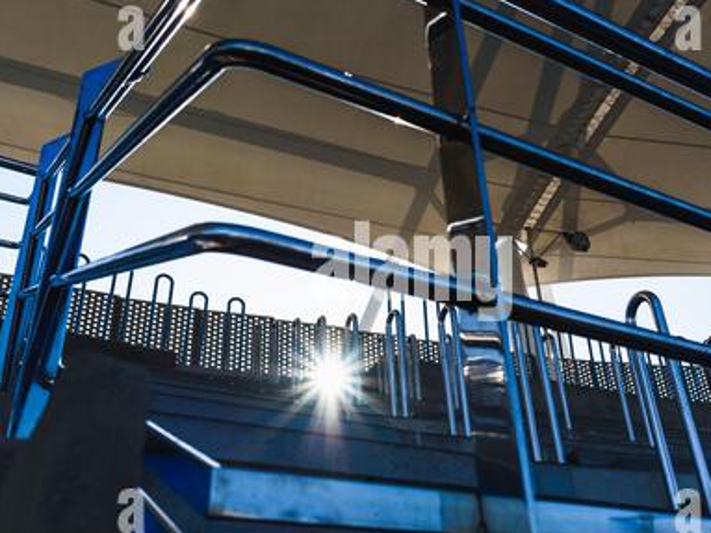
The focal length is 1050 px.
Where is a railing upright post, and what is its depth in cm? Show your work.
Pixel: (58, 262)
Opposite edges: (25, 437), (103, 65)
Size in the image = sqrt((103 - 25)^2 + (437 - 65)^2) = 380 px
True size ≈ 119.4 cm
Depth = focal length * true size / size in the image = 1050 * 119.4 / 380 = 329.9 cm
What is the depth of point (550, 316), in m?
2.551
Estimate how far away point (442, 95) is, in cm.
287.4
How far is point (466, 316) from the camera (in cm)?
259.5
